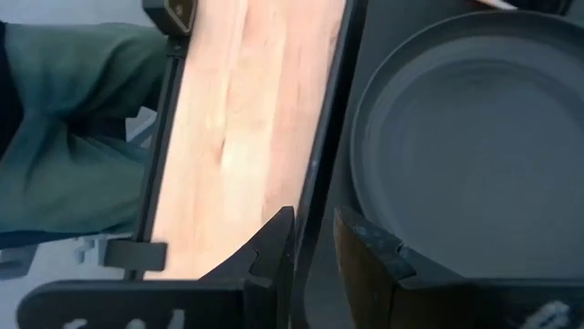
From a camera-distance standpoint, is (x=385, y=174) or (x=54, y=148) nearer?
(x=385, y=174)

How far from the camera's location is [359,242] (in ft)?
0.26

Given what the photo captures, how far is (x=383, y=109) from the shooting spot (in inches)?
10.88

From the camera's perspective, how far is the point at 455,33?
0.27 m

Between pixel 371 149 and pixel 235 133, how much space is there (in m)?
0.13

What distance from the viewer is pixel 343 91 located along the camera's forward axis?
28.2cm

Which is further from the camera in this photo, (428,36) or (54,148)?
(54,148)

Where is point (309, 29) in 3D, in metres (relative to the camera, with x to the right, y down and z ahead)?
(0.020, -0.141, 0.305)

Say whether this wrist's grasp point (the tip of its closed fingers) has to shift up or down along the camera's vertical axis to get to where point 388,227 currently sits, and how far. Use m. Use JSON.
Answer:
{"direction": "down", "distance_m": 0.034}

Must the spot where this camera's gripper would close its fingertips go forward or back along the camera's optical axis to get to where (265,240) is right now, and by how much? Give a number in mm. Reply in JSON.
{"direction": "back", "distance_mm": 34}

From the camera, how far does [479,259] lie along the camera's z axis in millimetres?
246

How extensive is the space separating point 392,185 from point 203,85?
21.1cm

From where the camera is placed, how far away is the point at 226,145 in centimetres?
29.1

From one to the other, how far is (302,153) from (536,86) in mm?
220

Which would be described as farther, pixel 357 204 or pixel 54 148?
pixel 54 148

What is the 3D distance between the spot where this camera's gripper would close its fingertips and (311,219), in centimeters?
15.4

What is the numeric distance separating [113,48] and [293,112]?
47.3cm

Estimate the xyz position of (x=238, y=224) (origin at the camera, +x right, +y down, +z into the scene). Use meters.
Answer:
(-0.048, 0.054, 0.277)

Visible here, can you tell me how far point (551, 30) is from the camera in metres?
0.26

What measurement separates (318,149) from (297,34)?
0.421ft

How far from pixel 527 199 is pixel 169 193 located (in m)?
0.32

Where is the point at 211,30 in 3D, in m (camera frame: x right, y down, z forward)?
(-0.085, -0.146, 0.317)

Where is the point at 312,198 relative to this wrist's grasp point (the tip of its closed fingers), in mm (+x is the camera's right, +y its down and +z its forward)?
(9, 10, 152)

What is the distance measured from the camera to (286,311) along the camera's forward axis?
8.5cm

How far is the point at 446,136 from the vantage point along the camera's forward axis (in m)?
0.27
